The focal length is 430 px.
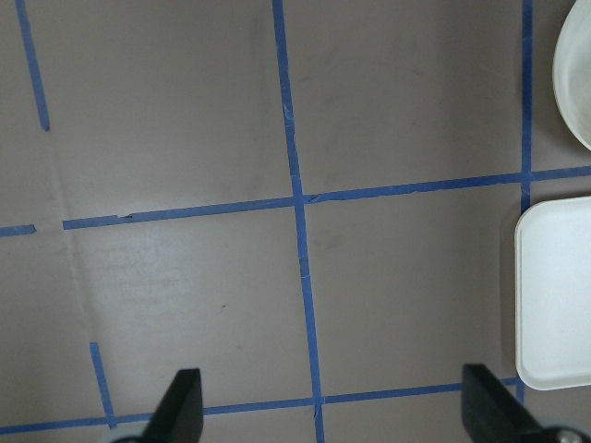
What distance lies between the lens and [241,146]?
0.438m

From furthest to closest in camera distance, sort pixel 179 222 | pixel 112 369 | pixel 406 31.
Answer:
pixel 112 369, pixel 179 222, pixel 406 31

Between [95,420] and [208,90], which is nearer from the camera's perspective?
[208,90]

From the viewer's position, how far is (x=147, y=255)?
1.520 ft

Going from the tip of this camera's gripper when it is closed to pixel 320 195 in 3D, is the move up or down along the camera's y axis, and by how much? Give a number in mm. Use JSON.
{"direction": "up", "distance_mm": 85}

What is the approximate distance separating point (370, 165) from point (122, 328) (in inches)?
12.90

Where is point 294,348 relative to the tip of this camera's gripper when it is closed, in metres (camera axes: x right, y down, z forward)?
(-0.016, 0.087, 0.330)

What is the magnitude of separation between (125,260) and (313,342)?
22.7 cm

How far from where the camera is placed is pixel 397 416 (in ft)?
1.677

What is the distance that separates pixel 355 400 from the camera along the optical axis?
50.6 cm

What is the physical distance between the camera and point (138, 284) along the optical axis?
1.546 ft

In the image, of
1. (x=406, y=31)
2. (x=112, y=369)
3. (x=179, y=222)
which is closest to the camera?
(x=406, y=31)

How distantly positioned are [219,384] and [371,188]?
11.21 inches

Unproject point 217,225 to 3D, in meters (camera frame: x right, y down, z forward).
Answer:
(-0.085, 0.004, 0.456)

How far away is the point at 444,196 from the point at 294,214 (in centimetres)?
15.9

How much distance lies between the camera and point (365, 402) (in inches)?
19.95

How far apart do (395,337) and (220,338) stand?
19.9 centimetres

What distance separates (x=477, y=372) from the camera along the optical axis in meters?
0.136

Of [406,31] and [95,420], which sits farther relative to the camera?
[95,420]

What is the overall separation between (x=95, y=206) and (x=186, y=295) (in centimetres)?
13.5

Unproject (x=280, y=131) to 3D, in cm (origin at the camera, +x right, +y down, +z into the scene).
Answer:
(-1.7, -9.1, 43.5)

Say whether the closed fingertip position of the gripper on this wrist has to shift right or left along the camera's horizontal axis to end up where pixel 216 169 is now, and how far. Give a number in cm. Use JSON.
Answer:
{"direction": "left", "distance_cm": 9.5}

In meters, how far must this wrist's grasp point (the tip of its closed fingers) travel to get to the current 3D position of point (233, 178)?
0.313

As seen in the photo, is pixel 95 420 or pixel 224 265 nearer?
pixel 224 265

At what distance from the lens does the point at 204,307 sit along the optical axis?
47.8 cm

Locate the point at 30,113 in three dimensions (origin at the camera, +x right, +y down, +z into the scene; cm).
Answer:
(-26.7, -10.9, 42.9)

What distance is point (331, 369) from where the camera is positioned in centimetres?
49.6
